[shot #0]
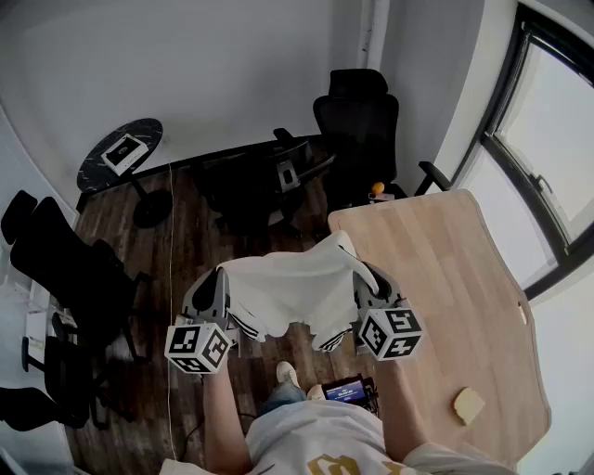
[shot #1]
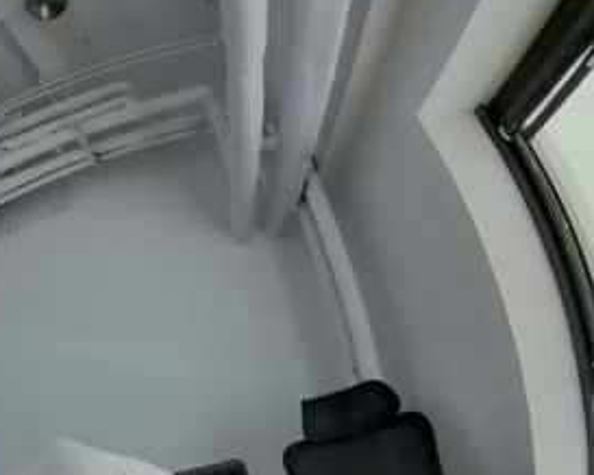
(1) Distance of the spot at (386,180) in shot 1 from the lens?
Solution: 1.48 meters
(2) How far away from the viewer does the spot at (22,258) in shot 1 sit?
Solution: 1.80 meters
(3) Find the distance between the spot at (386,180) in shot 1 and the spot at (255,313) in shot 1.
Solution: 1.01 meters
